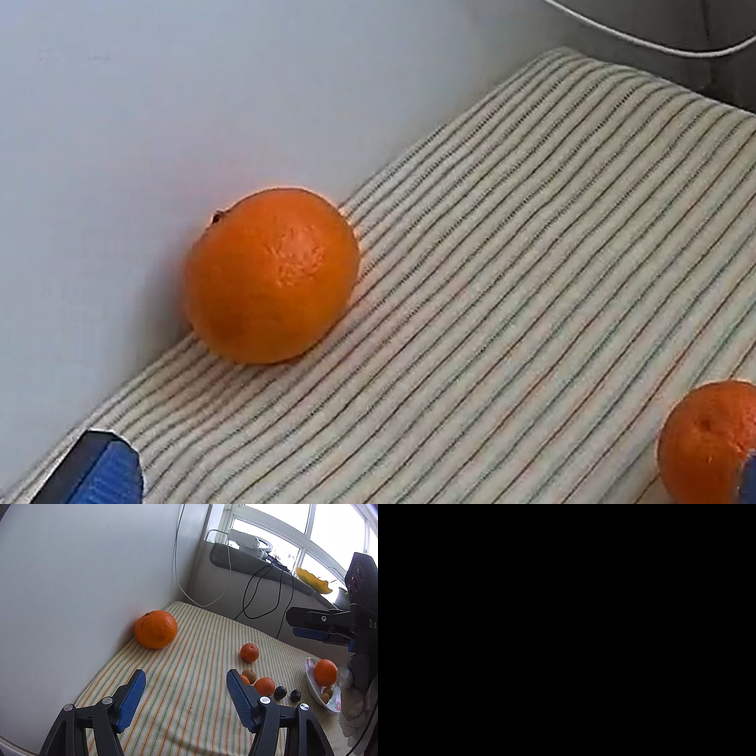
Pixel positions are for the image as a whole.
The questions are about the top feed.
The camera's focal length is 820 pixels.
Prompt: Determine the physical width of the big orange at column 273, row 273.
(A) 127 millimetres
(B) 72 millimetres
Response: B

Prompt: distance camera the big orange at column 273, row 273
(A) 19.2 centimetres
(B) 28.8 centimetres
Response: B

